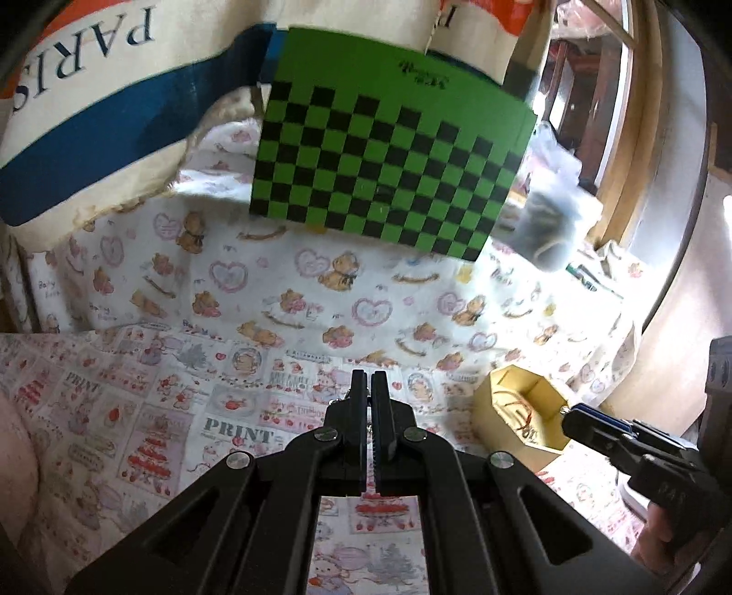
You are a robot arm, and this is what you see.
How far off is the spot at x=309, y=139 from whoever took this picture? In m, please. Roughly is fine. about 0.14m
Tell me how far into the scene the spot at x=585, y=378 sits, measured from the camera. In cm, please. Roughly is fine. about 34cm
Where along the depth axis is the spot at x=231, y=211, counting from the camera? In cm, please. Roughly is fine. about 19cm
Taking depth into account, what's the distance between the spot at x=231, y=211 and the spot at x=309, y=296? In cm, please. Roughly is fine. about 10cm
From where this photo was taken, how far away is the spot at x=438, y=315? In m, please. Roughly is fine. about 0.26m
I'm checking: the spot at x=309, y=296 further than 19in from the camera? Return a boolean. false
